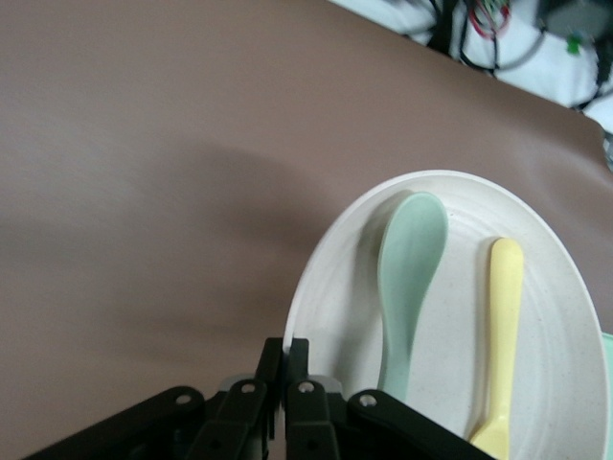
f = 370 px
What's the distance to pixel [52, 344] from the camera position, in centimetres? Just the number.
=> 30.9
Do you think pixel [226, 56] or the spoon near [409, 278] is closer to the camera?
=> spoon near [409, 278]
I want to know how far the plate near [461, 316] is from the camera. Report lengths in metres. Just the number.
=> 0.209
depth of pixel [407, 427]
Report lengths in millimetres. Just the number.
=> 100
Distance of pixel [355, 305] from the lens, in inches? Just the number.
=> 7.6
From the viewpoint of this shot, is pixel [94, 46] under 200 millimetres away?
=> Nope
